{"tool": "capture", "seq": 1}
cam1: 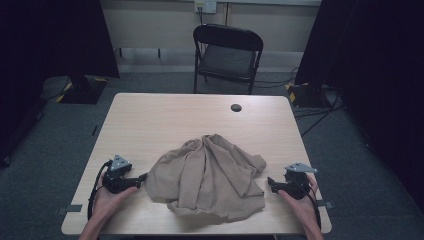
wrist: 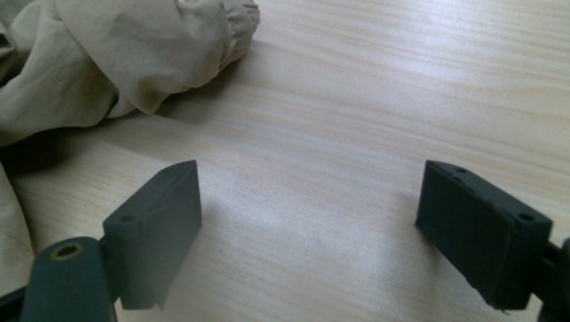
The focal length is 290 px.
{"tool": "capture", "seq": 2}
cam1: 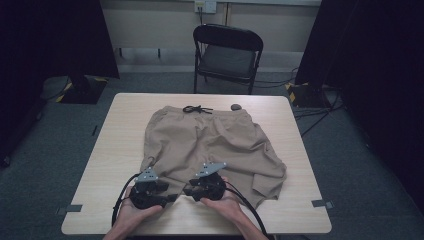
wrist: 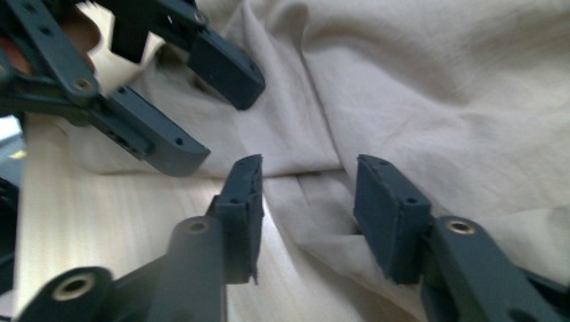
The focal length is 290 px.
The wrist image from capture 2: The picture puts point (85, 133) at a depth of 0.18m.
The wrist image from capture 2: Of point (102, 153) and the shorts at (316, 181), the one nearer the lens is the shorts at (316, 181).
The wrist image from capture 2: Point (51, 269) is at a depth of 0.13m.
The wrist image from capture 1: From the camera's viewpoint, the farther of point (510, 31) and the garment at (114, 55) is point (510, 31).
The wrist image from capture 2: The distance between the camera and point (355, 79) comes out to 0.16m.
